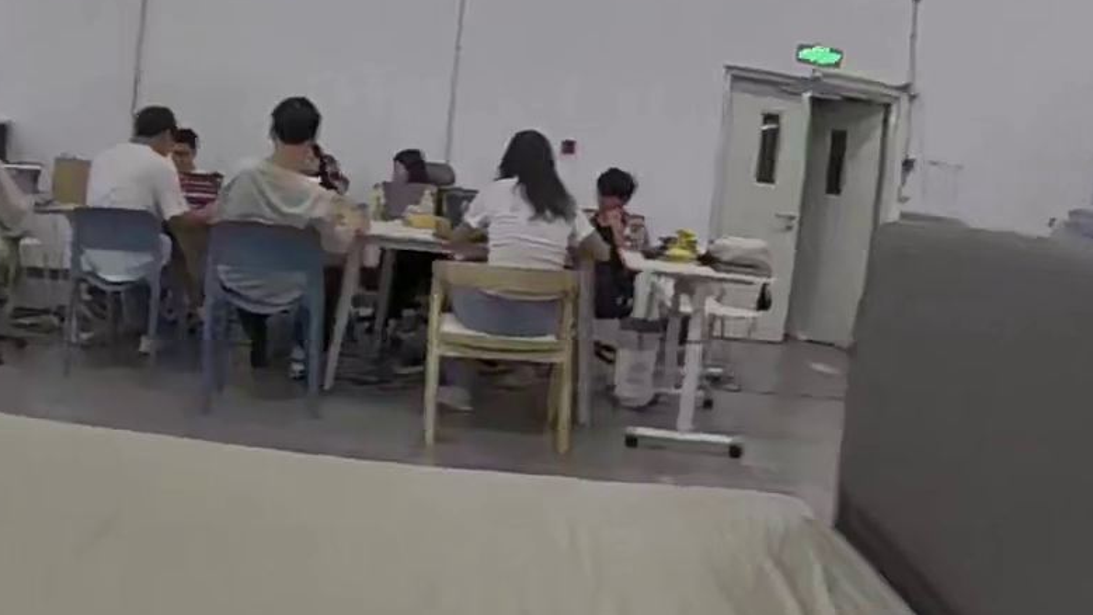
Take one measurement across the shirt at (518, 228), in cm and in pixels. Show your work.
Real size ≈ 41.5 cm
Edge pixels: (470, 206), (569, 253)
Size in pixels = √((569 − 470)² + (253 − 206)²) = 110 px
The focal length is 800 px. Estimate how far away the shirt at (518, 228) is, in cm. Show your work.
Depth = focal length × real size / size in pixels = 800 × 41.5 / 110 = 301.8 cm
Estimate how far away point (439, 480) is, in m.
1.32
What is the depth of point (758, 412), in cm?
411.9
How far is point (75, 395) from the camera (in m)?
3.05
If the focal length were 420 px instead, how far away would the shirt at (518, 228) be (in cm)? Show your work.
Depth = focal length × real size / size in pixels = 420 × 41.5 / 110 = 158.5 cm
